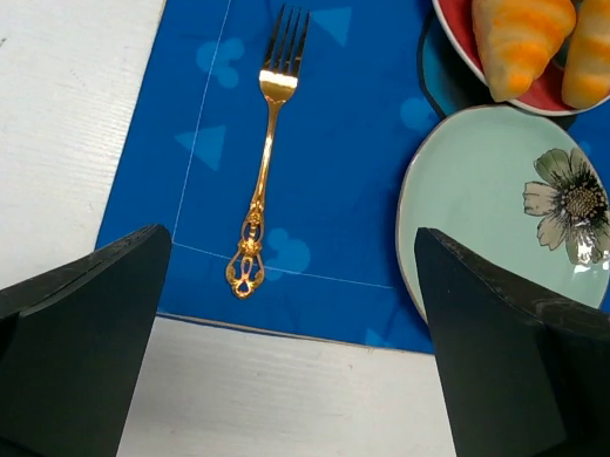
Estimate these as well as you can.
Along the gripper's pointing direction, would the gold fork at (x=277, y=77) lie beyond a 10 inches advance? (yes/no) No
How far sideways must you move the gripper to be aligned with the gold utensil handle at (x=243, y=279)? Left: 1.5 inches
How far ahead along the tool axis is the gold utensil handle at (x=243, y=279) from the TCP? 2.5 inches
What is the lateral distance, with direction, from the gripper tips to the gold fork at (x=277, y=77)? Left: 0.7 inches
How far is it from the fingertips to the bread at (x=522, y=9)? 11.0 inches
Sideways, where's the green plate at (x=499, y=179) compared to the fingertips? Right: 6.2 inches
